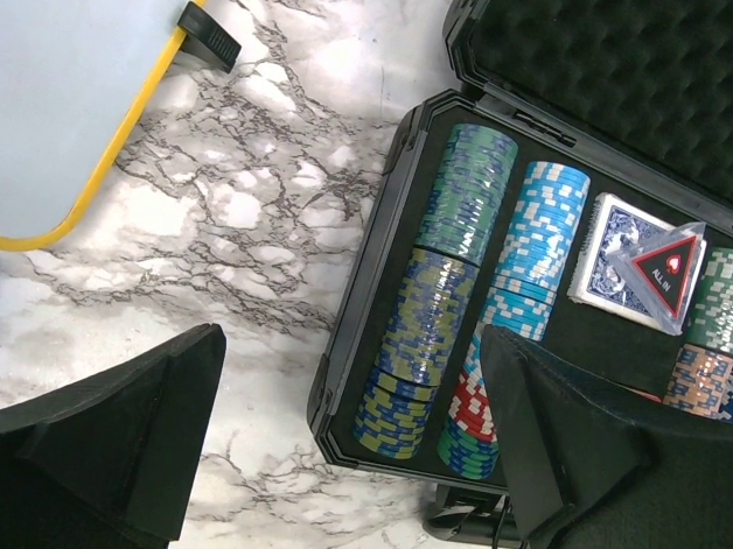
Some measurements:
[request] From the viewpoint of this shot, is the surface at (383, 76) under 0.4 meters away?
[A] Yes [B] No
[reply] [A] Yes
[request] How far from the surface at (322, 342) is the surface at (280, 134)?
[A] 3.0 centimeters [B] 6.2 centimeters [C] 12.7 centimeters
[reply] [C] 12.7 centimeters
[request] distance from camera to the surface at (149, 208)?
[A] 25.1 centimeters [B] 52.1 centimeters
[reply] [A] 25.1 centimeters
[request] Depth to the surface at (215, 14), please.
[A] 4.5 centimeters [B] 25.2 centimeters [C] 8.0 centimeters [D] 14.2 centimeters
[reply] [B] 25.2 centimeters
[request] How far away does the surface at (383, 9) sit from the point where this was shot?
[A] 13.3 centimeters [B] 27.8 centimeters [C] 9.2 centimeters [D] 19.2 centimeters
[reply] [B] 27.8 centimeters
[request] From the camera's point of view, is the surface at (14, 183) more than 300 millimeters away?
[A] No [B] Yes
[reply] [A] No
